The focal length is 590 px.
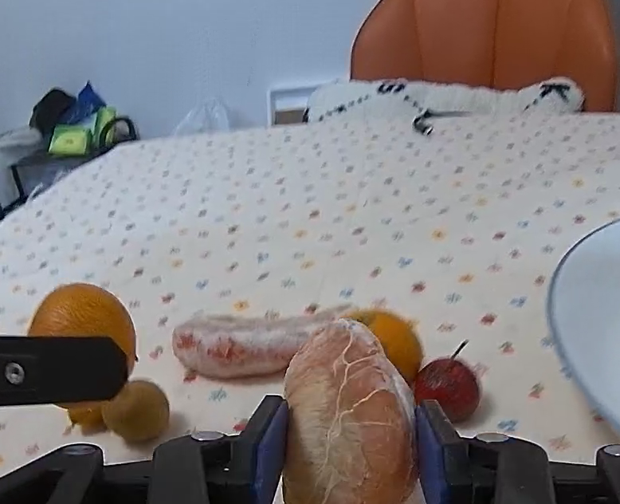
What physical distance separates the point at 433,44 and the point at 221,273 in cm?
80.4

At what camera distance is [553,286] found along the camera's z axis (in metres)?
0.221

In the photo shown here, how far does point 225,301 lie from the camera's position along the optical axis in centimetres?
32.5

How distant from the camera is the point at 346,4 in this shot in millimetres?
1705

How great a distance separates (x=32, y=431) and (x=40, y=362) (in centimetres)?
14.2

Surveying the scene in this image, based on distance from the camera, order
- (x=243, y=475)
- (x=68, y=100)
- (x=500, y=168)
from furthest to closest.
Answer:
(x=68, y=100) > (x=500, y=168) > (x=243, y=475)

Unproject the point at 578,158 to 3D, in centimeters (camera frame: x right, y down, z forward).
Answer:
(21.6, -7.7, 44.3)

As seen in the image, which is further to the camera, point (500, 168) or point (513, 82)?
point (513, 82)

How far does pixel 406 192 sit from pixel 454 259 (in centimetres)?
10.6

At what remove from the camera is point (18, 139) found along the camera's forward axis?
192.8cm

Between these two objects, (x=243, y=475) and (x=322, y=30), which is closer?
(x=243, y=475)

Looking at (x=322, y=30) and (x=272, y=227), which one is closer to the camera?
(x=272, y=227)

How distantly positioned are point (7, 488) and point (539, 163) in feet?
1.459

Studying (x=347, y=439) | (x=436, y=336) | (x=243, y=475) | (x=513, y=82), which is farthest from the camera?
(x=513, y=82)

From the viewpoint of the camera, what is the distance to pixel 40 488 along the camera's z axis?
77mm

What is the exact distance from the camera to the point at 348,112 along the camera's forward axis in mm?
970

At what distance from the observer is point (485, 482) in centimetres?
8.9

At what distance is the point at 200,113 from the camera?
174.2 centimetres

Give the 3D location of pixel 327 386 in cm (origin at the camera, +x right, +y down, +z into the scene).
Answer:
(0.4, 3.1, 13.4)

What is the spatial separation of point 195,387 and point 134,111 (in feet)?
6.288

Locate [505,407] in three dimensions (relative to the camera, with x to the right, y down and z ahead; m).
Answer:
(0.077, 0.061, 0.220)

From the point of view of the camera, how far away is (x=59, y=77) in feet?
6.548

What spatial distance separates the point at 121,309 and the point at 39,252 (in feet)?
0.922
